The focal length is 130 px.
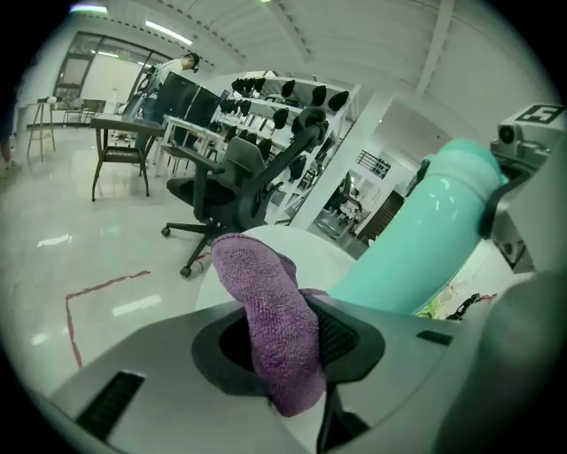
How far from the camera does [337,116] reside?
1.037m

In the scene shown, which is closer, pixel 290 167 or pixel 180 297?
pixel 180 297

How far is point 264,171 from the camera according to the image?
23.78 inches

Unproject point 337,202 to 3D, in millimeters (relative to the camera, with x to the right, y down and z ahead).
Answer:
(778, -396, 1899)

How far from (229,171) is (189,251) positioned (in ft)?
2.408

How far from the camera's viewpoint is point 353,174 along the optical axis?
643.2cm

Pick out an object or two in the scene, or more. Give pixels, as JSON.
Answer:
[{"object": "cloth", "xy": [268, 313]}, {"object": "teal container", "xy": [426, 235]}]

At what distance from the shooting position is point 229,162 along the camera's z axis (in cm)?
101.9

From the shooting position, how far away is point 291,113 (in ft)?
4.184

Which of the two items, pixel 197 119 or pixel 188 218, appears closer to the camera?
pixel 188 218

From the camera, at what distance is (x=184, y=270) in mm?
673

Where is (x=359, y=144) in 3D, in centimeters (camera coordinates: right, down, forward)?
(93.6, -107.4, 141.7)

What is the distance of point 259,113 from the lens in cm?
182.1

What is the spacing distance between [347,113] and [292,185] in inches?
49.28

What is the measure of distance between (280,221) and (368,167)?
6.846 meters

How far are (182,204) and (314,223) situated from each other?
1.716 m

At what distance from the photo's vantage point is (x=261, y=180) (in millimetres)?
613
